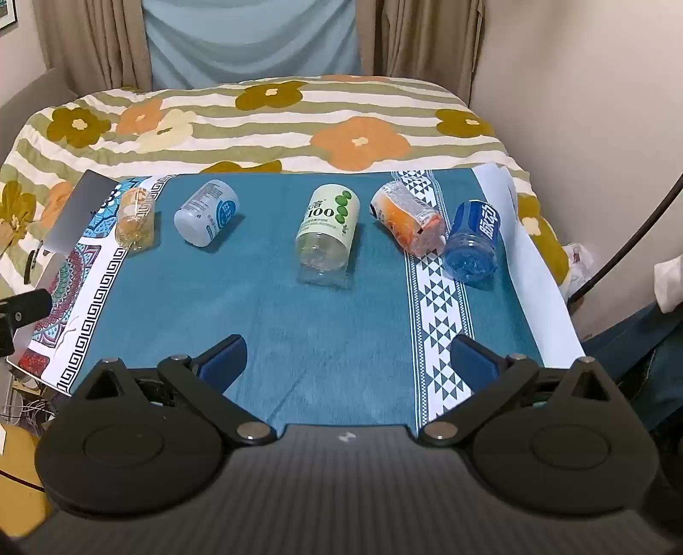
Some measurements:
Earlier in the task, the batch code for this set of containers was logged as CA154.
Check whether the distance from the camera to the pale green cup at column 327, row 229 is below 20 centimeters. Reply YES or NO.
NO
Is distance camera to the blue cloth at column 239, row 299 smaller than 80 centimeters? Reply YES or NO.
YES
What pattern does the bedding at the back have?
Stripes with large flowers
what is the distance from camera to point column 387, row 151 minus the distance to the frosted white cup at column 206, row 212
45.8 centimeters
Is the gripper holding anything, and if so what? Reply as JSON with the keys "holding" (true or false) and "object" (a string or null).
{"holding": false, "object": null}
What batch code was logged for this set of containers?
The batch code logged was CA154.
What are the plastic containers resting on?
They are resting on a flat surface covered with a teal cloth that has patterned borders.
